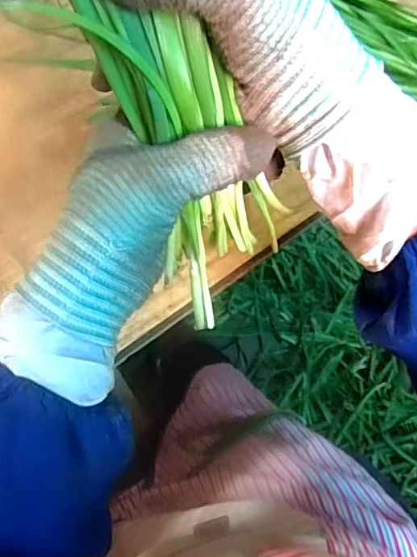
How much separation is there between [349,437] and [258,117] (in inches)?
30.39

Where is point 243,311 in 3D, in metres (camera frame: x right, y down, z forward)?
(0.076, 0.072, 1.083)

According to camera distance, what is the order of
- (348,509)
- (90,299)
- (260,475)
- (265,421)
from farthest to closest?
(265,421) > (260,475) > (348,509) > (90,299)

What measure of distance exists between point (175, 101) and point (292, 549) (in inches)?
11.89

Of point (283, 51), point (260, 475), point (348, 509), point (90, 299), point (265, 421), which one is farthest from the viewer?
point (265, 421)

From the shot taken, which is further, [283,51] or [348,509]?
[348,509]

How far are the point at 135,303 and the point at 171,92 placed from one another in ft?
0.320

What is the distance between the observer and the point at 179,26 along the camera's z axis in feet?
0.692

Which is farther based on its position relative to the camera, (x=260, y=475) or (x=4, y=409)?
(x=260, y=475)

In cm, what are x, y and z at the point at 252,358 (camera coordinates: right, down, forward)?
(9.2, 16.6, 102.4)

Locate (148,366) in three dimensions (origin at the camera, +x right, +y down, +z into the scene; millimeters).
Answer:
(-84, 127, 718)

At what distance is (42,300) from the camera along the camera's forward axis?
0.728ft

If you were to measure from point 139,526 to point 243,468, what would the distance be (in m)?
0.115

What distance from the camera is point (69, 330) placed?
0.742 feet

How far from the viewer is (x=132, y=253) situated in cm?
22.3

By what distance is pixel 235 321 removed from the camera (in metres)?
1.074

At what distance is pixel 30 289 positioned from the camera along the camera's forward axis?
0.224 m

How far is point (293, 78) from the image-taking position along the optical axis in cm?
20.9

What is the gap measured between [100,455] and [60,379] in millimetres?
37

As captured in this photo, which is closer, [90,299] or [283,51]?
[283,51]

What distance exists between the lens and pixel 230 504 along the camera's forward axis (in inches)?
18.04

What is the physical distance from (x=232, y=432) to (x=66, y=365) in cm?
35.4

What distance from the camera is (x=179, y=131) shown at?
231 mm
